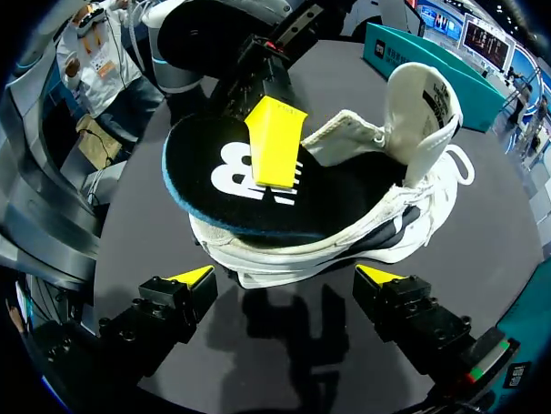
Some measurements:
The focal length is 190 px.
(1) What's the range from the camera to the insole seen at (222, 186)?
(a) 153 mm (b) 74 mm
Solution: b
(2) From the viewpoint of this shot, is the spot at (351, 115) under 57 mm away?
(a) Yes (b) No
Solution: b
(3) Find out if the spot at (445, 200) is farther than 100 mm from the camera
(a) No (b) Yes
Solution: b
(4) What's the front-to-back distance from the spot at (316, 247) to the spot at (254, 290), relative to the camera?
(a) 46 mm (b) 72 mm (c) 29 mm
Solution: b
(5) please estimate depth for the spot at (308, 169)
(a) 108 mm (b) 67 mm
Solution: a
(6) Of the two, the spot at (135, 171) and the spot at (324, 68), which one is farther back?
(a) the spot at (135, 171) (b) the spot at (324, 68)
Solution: b
